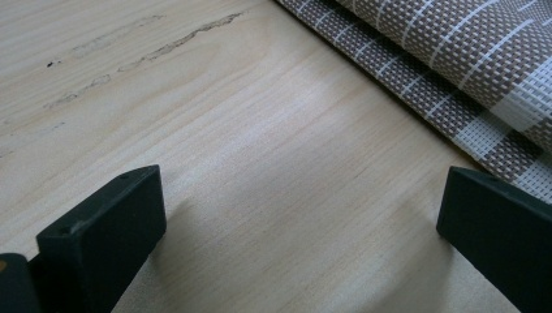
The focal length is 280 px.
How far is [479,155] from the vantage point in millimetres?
100

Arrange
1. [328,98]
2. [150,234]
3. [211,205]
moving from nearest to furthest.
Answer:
1. [150,234]
2. [211,205]
3. [328,98]

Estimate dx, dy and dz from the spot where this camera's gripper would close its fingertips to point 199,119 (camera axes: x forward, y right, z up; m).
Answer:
(0.002, -0.041, 0.023)

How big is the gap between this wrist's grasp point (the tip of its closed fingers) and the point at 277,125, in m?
0.022

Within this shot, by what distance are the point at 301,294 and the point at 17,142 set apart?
0.404ft

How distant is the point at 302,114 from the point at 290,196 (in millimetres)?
36

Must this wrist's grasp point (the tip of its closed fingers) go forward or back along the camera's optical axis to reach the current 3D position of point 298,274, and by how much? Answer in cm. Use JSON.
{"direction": "back", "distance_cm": 2.3}

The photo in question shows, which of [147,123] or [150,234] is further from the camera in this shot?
[147,123]

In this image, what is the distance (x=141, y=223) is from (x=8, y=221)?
64 millimetres

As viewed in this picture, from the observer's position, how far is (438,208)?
0.100 meters

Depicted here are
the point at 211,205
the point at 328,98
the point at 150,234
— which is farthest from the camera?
the point at 328,98

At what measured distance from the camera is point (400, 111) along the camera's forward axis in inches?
4.62

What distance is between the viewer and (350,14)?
0.414 ft

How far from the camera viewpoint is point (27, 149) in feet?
0.362

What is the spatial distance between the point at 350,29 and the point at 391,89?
1.29 inches

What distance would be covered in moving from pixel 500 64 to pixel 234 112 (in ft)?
0.305

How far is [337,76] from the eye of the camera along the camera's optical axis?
0.126 m

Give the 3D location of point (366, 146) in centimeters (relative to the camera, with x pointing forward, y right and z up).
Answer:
(11.0, 3.5, 0.4)

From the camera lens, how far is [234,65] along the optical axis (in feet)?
0.422

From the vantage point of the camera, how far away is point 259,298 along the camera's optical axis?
0.287 ft

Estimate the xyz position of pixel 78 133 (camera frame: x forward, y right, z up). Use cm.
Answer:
(11.3, -8.0, 0.9)

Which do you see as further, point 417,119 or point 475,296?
point 417,119

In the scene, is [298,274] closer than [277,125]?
Yes

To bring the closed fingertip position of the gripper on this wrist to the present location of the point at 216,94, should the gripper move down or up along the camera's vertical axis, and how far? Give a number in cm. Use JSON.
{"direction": "up", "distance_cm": 3.4}

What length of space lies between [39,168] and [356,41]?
0.450 feet

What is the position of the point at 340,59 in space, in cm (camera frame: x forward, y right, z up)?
(13.0, 3.0, 4.5)

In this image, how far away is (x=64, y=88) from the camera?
12.3 centimetres
